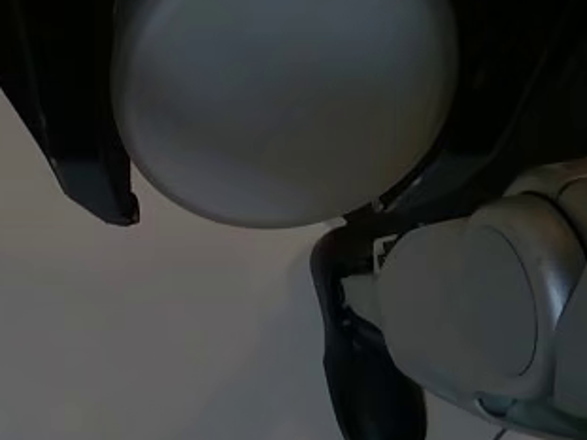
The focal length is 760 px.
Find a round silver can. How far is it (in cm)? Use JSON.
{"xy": [284, 34], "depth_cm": 7.5}
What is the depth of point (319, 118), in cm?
8.3
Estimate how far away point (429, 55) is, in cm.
7.7
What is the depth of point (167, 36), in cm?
7.5
